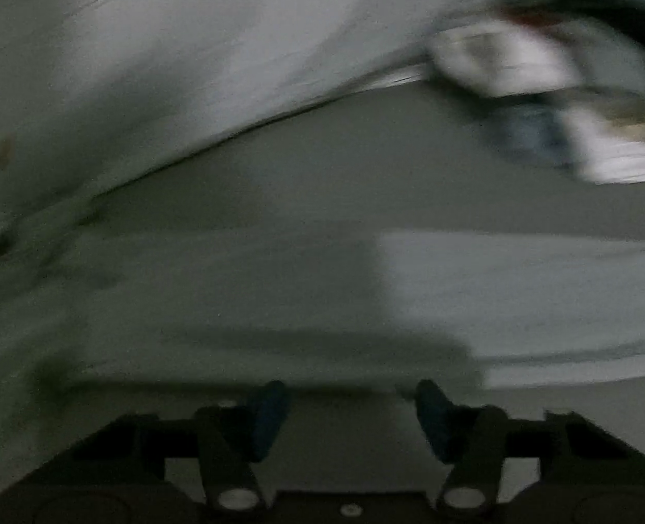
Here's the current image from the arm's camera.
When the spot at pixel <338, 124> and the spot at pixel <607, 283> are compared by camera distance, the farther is the spot at pixel <338, 124>.
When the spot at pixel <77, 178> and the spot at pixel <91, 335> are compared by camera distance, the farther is the spot at pixel <77, 178>.
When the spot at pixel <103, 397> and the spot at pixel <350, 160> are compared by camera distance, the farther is the spot at pixel <350, 160>.
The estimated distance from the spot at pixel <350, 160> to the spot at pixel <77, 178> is 36 centimeters.
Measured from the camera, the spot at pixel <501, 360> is 18 centimeters away.
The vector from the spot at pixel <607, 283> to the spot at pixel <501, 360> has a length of 9 centimeters.
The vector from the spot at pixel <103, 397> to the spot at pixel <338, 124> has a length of 37 centimeters.
